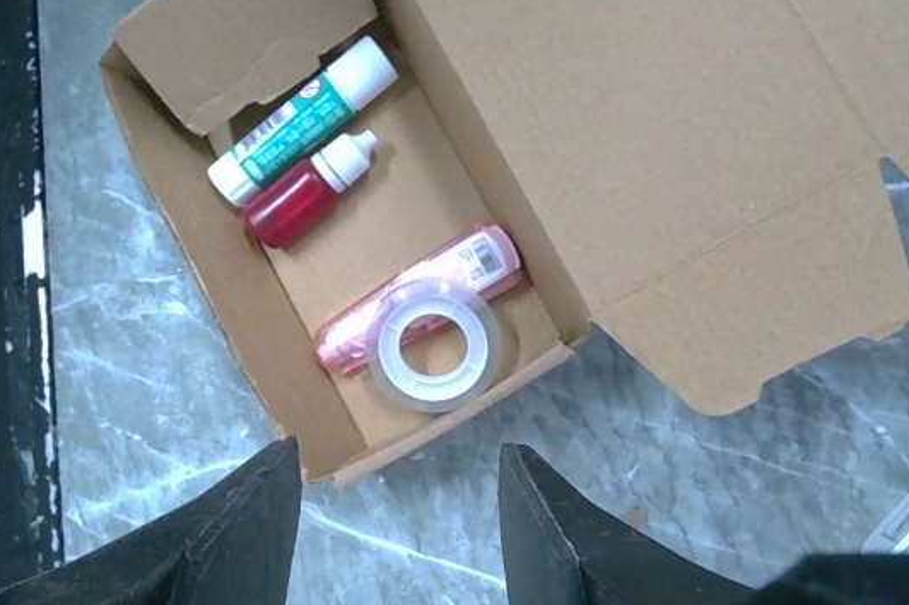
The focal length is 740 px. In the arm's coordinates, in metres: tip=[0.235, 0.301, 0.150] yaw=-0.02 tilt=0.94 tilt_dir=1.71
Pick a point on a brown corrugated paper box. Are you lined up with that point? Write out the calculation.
Brown corrugated paper box: pixel (643, 108)
Spot straight below the gripper: (491, 436)
Gap right in the image ~ 0.054 m
Gap up in the image ~ 0.099 m
Image right, in the arm's axes = (cos(yaw), sin(yaw)) = (cos(-0.02), sin(-0.02)) = (1.000, -0.020)
Image up, in the arm's axes = (-sin(yaw), cos(yaw)) = (0.020, 1.000)
Move = gap right * image right + gap up * image up = 0.054 * (1.000, -0.020) + 0.099 * (0.020, 1.000) = (0.056, 0.098) m
Goal = tip + move = (0.235, 0.301) + (0.056, 0.098) = (0.291, 0.399) m
Length of the move = sqrt(0.056**2 + 0.098**2) = 0.113 m
Lined up (within 0.02 m)? 0.113 >= 0.02, so no
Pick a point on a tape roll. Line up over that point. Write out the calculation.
Tape roll: pixel (428, 303)
Spot straight below the gripper: (491, 436)
Gap right in the image ~ -0.020 m
Gap up in the image ~ 0.049 m
Image right, in the arm's axes = (cos(yaw), sin(yaw)) = (cos(-0.02), sin(-0.02)) = (1.000, -0.020)
Image up, in the arm's axes = (-sin(yaw), cos(yaw)) = (0.020, 1.000)
Move = gap right * image right + gap up * image up = -0.020 * (1.000, -0.020) + 0.049 * (0.020, 1.000) = (-0.019, 0.049) m
Goal = tip + move = (0.235, 0.301) + (-0.019, 0.049) = (0.216, 0.350) m
Length of the move = sqrt((-0.019)**2 + 0.049**2) = 0.053 m
Lined up before moving (within 0.02 m)? 0.053 >= 0.02, so no
